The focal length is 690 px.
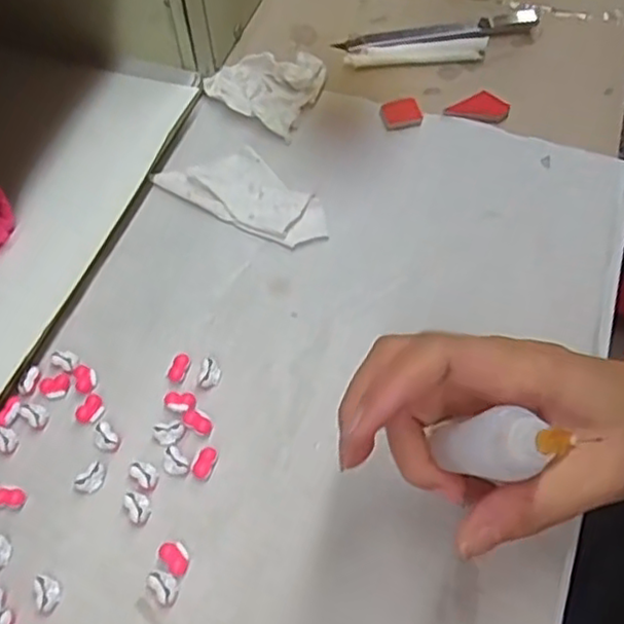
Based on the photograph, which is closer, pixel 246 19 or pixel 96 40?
pixel 96 40

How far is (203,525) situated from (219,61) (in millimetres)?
296

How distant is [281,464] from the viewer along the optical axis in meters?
0.316

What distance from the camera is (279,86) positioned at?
43.2cm

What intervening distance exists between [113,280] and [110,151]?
3.44 inches

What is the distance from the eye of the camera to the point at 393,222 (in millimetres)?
385

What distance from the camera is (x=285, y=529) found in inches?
11.93

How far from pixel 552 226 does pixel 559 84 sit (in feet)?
0.382

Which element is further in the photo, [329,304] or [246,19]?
[246,19]

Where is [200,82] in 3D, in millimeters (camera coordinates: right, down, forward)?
(-70, -146, 430)

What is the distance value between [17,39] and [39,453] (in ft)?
0.920

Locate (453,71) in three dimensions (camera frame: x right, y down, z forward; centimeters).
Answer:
(9.1, -15.5, 44.7)

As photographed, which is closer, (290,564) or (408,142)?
(290,564)

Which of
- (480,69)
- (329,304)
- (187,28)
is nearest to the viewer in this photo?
(329,304)

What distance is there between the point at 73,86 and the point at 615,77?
0.349 m

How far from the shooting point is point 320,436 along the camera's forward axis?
0.320 m

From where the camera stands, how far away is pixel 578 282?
1.193ft

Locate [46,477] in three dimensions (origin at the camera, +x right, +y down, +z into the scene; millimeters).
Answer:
(-122, 76, 316)

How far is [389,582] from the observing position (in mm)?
293

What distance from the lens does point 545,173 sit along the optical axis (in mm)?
403

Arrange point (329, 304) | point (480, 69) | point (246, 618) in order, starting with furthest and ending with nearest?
point (480, 69) → point (329, 304) → point (246, 618)

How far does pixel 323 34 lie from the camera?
0.471 m

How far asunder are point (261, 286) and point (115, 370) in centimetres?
8.6
